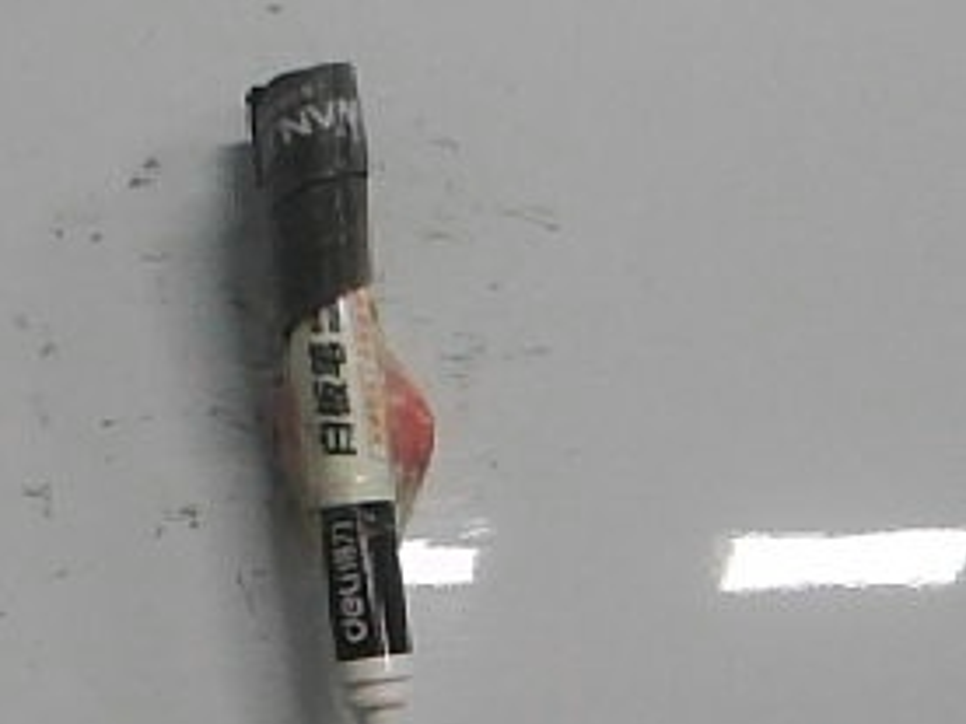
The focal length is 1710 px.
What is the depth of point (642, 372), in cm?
34.1
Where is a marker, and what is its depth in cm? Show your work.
Location: (309, 152)
Edge pixels: (287, 452), (388, 441)
Size in the image = sqrt((388 - 287)**2 + (452 - 441)**2) = 102 px
Actual size ~ 1.9 cm
Distance from the camera = focal length * actual size / size in the image = 1710 * 1.9 / 102 = 31.9 cm
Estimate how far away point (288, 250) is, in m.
0.312
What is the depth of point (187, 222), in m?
0.347
